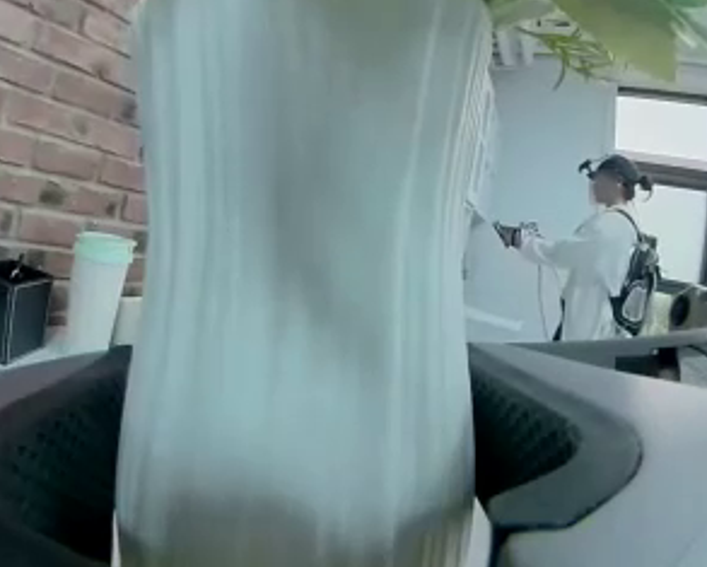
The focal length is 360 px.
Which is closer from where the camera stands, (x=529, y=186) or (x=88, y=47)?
(x=88, y=47)

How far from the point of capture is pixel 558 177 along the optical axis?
2.400 meters

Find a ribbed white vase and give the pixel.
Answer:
[302, 218]

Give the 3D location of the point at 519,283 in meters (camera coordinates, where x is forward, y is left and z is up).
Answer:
(2.303, -1.047, -0.030)

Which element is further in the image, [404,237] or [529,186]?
[529,186]

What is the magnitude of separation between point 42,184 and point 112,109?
6.97 inches

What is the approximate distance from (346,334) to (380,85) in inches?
1.41

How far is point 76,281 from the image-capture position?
43.9 centimetres

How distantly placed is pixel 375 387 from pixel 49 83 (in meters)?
0.638

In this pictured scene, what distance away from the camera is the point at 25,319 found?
39.1 cm

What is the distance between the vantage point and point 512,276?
2319 mm

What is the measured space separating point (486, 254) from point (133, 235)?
2.164 meters

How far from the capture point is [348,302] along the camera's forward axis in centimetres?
5.3

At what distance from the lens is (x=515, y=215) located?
250.7cm

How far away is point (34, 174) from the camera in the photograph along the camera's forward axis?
416mm

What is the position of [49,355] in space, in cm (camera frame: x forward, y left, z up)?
(43.9, 43.3, -13.4)

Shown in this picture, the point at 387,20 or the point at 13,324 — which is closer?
the point at 387,20

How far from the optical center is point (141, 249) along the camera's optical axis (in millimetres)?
641
